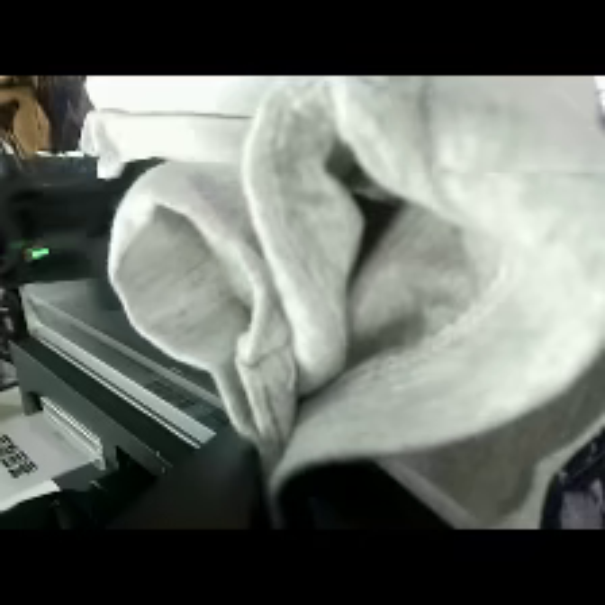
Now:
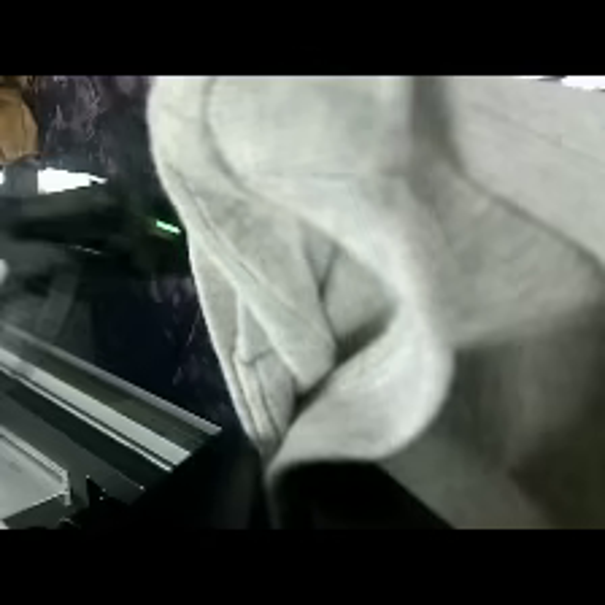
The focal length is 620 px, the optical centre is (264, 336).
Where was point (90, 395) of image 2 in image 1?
[116, 370]
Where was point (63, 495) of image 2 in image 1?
[98, 460]
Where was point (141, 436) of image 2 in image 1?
[159, 407]
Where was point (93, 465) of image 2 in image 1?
[121, 435]
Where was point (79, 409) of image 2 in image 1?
[109, 382]
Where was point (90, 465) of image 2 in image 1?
[119, 435]
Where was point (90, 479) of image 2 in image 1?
[119, 447]
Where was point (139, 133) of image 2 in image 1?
hidden
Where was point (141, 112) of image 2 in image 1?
hidden
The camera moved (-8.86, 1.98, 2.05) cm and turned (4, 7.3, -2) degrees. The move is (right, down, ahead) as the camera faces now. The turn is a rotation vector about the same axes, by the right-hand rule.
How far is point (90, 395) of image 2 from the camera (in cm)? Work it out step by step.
Match in image 1: (116, 370)
Lens distortion: small
With the camera's turn undone = (116, 370) rotated by (-4, -7.3, 2) degrees = (26, 409)
Parallax in x = 26 − 90 = -64 px
Pixels from centre = 26 − 264 = -238 px
Depth = (focal length × move right − pixels from centre × move ahead) / parallax = (620 × (-8.86) − (-238) × 2.05) / (-64) = (-5493.2 − (-487.9)) / (-64) = -5005.3 / (-64) = 78.2 cm
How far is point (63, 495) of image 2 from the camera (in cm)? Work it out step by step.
Match in image 1: (98, 460)
Lens distortion: small
With the camera's turn undone = (98, 460) rotated by (-4, -7.3, 2) degrees = (1, 505)
Parallax in x = 1 − 63 = -62 px
Pixels from centre = 1 − 264 = -263 px
Depth = (focal length × move right − pixels from centre × move ahead) / parallax = (620 × (-8.86) − (-263) × 2.05) / (-62) = (-5493.2 − (-539.15)) / (-62) = -4954.05 / (-62) = 79.9 cm
